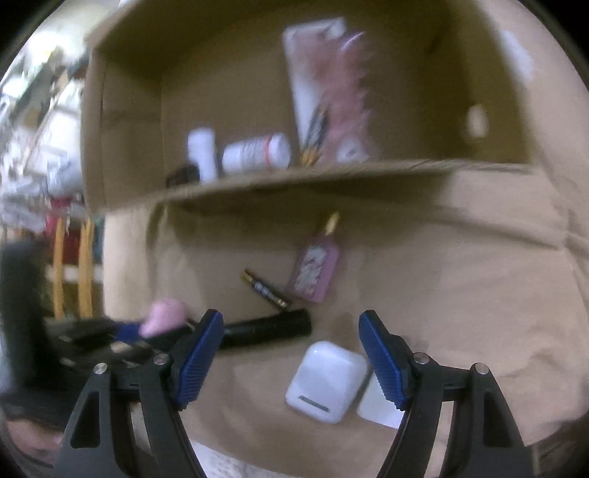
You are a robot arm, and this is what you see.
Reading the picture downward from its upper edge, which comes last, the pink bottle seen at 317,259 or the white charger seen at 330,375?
the white charger
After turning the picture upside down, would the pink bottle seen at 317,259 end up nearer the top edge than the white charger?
no
